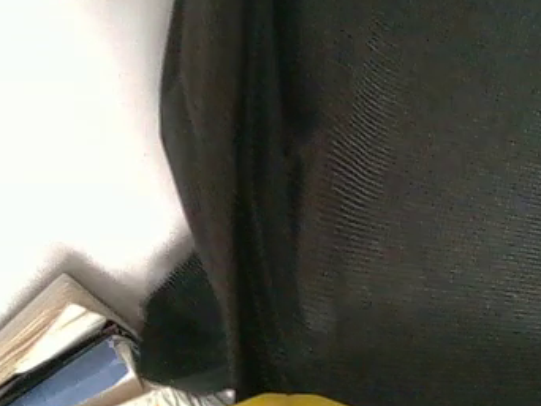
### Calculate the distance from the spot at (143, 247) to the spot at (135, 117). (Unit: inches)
1.7

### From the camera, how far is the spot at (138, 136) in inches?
7.7

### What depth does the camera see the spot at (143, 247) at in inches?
8.0

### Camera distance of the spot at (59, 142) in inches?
7.4

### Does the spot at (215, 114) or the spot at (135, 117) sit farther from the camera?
spot at (135, 117)

